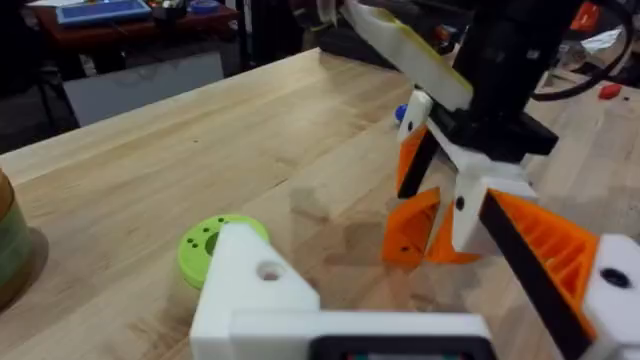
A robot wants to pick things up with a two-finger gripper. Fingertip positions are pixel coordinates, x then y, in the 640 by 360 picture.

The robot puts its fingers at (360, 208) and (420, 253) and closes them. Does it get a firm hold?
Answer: No

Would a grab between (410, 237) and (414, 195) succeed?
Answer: Yes

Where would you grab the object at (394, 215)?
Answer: [[377, 214], [453, 219]]

